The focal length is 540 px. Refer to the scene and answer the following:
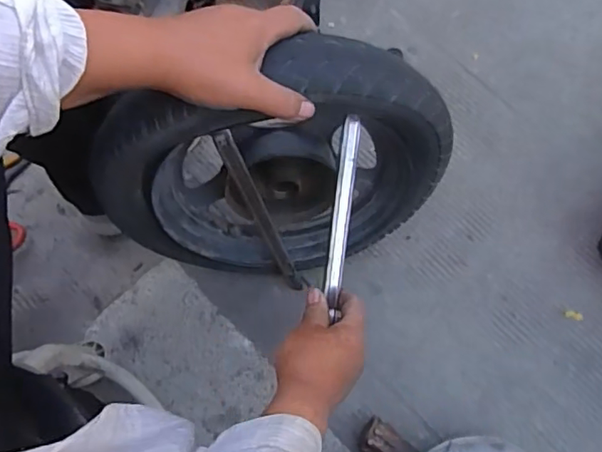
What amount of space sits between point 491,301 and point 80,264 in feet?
1.786

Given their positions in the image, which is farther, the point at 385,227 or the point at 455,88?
the point at 455,88

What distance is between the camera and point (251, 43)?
15.01 inches

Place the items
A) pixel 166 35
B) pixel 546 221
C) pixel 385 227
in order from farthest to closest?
pixel 546 221, pixel 385 227, pixel 166 35

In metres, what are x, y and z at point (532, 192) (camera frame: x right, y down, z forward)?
(0.316, -0.045, 0.721)

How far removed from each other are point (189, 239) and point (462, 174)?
37.6cm

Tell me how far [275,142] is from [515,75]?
0.440 meters

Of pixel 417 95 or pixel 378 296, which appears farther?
pixel 378 296

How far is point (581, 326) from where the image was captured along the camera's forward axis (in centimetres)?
66.3

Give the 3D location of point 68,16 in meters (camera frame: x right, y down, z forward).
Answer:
(-0.130, -0.118, 0.316)

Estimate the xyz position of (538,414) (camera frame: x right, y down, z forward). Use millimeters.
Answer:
(291, 231, 648)

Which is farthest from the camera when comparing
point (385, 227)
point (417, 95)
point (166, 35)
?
point (385, 227)

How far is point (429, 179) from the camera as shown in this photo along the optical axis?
582mm

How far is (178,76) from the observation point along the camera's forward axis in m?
0.369

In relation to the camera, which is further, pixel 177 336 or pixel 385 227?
pixel 177 336

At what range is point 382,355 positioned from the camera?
685 mm

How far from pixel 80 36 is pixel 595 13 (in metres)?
0.789

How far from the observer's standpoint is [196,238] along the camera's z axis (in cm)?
62.8

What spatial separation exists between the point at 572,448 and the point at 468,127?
17.25 inches

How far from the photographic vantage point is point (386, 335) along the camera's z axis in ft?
2.266

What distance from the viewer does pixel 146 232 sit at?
58.2cm

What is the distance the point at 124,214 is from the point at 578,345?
556 millimetres

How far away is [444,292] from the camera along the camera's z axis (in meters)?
0.701
